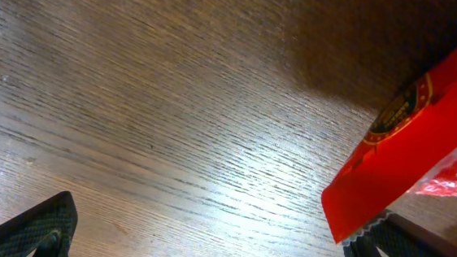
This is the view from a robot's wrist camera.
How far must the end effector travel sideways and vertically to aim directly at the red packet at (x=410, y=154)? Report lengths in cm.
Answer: right: 5.6 centimetres / up: 3.0 centimetres
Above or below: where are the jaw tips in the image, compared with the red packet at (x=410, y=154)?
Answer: below
